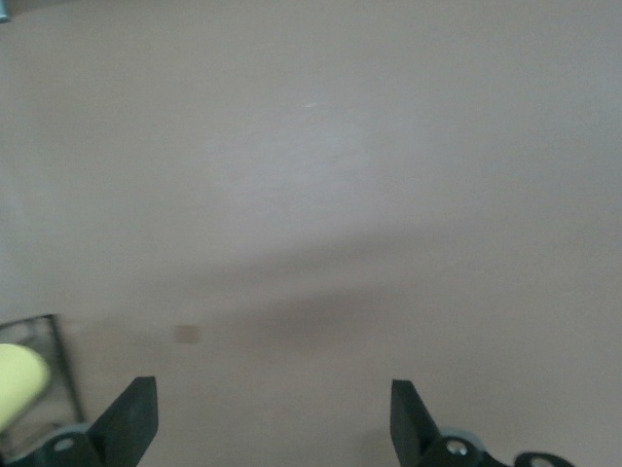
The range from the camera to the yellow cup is 44.4 cm.
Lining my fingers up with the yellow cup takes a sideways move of 31.8 cm left.
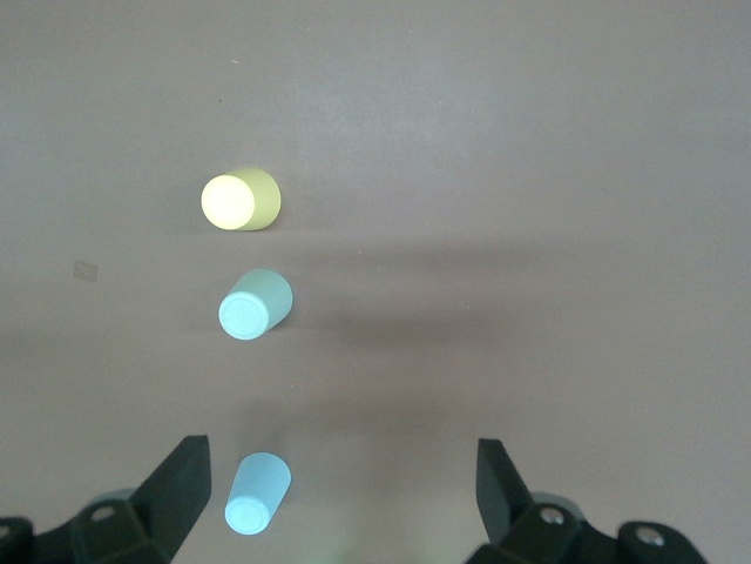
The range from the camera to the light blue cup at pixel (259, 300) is 50.1 cm.
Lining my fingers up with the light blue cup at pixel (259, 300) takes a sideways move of 11.7 cm left.
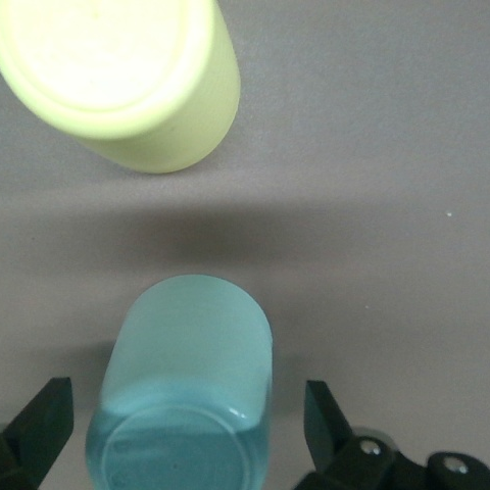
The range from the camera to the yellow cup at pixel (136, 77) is 9.6 cm.
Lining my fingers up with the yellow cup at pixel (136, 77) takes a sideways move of 1.0 cm left.
